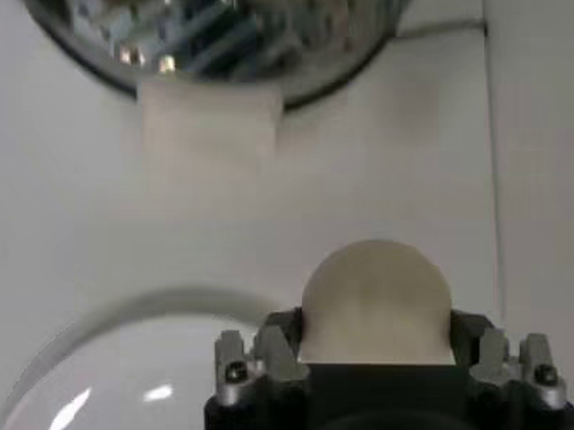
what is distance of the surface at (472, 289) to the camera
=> 48.9cm
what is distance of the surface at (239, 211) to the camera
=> 47.8cm
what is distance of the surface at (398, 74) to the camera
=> 50.3cm
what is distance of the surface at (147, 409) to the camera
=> 45.2cm
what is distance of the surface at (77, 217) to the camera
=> 46.6cm
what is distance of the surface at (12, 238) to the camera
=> 46.0cm
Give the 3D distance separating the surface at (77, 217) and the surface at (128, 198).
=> 4.8cm
